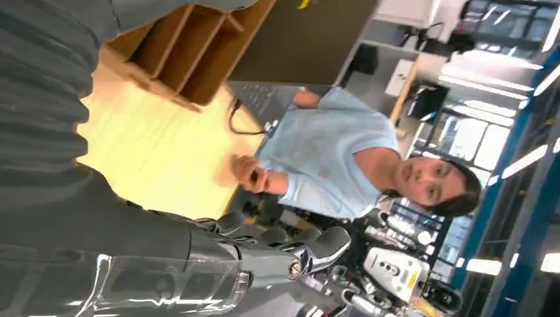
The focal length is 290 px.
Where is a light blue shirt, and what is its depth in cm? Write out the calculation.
Pixel: (314, 144)
Endpoints: (298, 207), (364, 104)
Apparent size = sqrt((364 - 298)^2 + (207 - 104)^2) = 122 px
Real size: about 43.5 cm
Distance = focal length * real size / apparent size = 290 * 43.5 / 122 = 103.4 cm
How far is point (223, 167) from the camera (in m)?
0.613
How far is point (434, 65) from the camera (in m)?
2.378
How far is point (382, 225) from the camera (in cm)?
203.3
